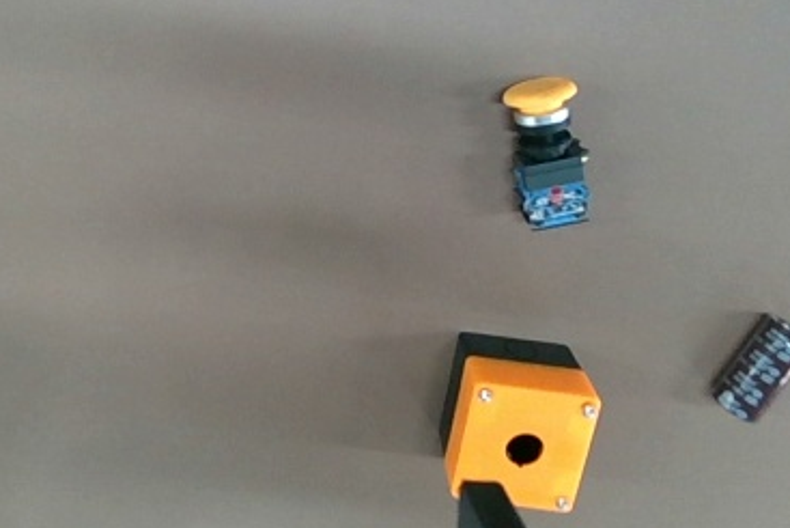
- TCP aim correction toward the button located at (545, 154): 162 mm to the right and 49 mm up
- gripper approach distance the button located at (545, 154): 301 mm
